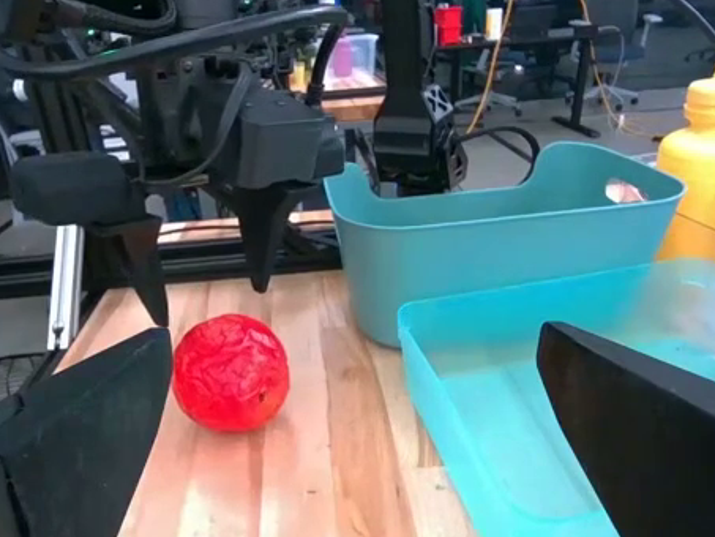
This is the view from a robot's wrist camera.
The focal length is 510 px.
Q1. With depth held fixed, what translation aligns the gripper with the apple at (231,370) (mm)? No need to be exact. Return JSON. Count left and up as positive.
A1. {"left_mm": 65, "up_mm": -119}

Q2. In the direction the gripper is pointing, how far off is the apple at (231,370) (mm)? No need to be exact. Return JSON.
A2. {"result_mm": 184}

